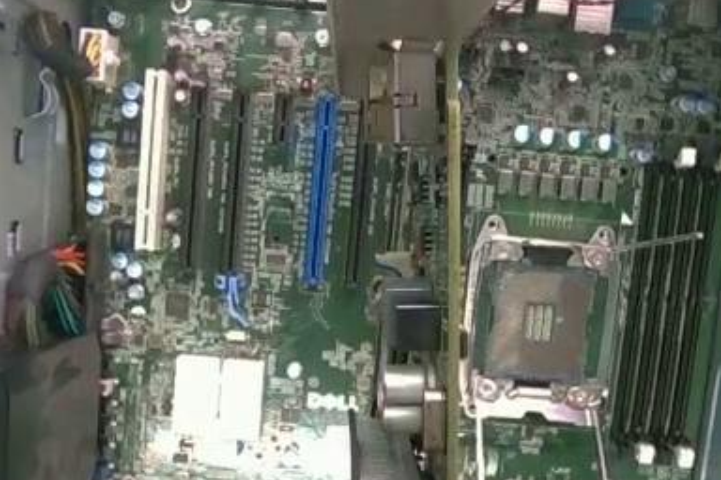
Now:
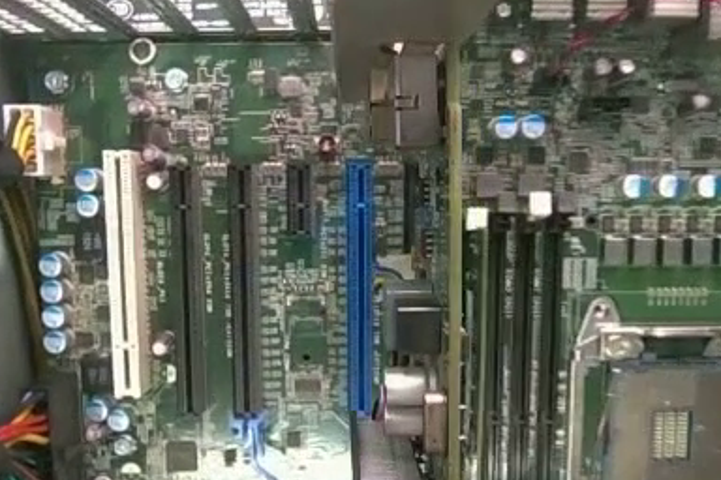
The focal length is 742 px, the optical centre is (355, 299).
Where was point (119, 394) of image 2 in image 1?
[137, 247]
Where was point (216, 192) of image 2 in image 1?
[223, 110]
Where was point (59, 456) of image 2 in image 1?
[89, 287]
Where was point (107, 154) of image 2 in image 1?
[149, 72]
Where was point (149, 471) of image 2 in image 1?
[152, 313]
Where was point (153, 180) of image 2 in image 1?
[179, 95]
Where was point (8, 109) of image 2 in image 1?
[84, 31]
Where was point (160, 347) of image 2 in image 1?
[171, 217]
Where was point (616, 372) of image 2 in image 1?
[501, 270]
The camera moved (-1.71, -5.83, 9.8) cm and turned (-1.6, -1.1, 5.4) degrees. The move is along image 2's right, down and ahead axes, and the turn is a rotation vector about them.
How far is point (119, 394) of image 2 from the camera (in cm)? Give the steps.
Same point in image 1: (137, 247)
Lens distortion: small
Corrected for the turn = (137, 247) rotated by (1.6, 1.1, -5.4) degrees = (147, 247)
Shift in y = 247 - 394 = -147 px
Pixels from centre = 247 - 299 = -52 px
Depth = (focal length · move down - pixels from centre · move ahead) / shift = (742 · (-5.83) - (-52) · 9.8) / (-147) = (-4325.86 - (-509.6)) / (-147) = -3816.26 / (-147) = 26.0 cm
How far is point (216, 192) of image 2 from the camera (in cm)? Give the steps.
Same point in image 1: (223, 110)
Lens distortion: small
Corrected for the turn = (223, 110) rotated by (1.6, 1.1, -5.4) degrees = (219, 101)
Shift in y = 101 - 192 = -91 px
Pixels from centre = 101 - 299 = -198 px
Depth = (focal length · move down - pixels from centre · move ahead) / shift = (742 · (-5.83) - (-198) · 9.8) / (-91) = (-4325.86 - (-1940.4)) / (-91) = -2385.46 / (-91) = 26.2 cm
